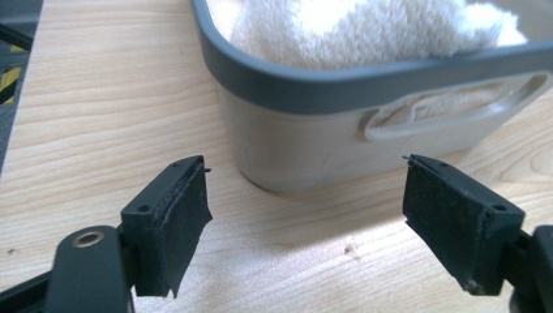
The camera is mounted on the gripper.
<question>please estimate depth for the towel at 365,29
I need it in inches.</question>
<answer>about 3.6 inches</answer>
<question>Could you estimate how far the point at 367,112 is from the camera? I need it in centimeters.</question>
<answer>about 10.5 centimeters</answer>
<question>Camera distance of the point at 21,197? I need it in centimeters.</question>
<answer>about 14.7 centimeters</answer>
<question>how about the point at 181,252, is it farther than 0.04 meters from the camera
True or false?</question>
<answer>true</answer>
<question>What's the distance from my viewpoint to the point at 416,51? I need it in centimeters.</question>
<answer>about 9.0 centimeters</answer>
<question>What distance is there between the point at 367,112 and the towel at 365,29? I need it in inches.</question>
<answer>about 1.1 inches</answer>
